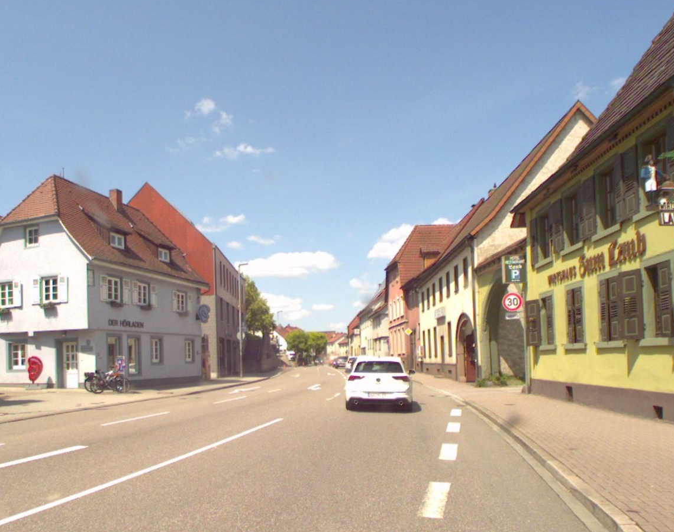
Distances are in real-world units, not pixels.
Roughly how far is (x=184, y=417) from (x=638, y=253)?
1050cm

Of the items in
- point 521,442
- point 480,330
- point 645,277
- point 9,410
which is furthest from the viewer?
point 480,330

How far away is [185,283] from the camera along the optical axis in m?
31.2

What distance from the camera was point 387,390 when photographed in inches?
572

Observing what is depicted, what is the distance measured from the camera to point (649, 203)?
418 inches

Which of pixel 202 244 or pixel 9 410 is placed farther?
pixel 202 244

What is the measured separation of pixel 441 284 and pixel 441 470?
26788 millimetres

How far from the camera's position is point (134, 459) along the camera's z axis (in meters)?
7.79

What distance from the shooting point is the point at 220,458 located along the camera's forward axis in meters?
7.90

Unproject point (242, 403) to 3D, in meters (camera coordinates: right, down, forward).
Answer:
(-3.07, 4.28, 17.49)

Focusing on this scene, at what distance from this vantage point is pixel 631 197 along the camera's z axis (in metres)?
13.0

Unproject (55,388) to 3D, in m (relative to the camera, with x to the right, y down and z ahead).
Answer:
(-12.92, 5.39, 24.06)

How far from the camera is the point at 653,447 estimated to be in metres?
8.79

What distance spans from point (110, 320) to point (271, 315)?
158 feet

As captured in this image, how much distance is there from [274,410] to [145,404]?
6.32 metres

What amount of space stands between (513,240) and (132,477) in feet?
70.4

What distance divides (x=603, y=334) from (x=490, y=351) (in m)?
10.4

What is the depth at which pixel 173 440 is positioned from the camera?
9.76 meters

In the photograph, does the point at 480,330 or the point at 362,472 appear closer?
the point at 362,472

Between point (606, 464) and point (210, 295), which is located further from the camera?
point (210, 295)

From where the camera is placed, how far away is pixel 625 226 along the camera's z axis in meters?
13.3

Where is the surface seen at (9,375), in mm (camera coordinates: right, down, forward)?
(-15508, 4964, 24601)

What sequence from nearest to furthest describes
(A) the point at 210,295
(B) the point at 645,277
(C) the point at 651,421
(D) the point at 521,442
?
1. (D) the point at 521,442
2. (C) the point at 651,421
3. (B) the point at 645,277
4. (A) the point at 210,295
